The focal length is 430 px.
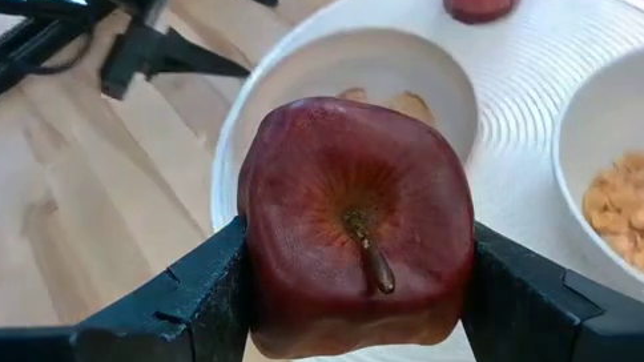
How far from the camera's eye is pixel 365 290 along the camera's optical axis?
8.3cm

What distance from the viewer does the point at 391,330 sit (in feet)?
0.287

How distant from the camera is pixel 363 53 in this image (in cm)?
36.8

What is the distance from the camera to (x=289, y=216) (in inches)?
3.48

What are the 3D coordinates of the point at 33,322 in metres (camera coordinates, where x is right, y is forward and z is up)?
(-0.223, 0.337, -0.110)

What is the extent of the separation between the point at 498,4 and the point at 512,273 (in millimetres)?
326

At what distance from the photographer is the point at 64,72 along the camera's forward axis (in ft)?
1.597

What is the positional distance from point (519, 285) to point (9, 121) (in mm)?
551

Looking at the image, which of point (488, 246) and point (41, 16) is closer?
point (488, 246)

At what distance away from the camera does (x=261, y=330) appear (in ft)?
0.295

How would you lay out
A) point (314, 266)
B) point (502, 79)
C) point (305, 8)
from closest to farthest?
point (314, 266), point (502, 79), point (305, 8)

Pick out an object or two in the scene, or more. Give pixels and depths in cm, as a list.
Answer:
- dark-red apple [355,224]: 9.0 cm

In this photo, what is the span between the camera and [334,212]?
0.297 ft

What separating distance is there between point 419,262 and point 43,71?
0.556 m

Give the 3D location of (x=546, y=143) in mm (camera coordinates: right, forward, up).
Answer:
(153, 294, 26)

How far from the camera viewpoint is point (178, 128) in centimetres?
39.5

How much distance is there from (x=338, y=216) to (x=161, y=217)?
0.294m

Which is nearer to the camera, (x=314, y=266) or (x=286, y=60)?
(x=314, y=266)
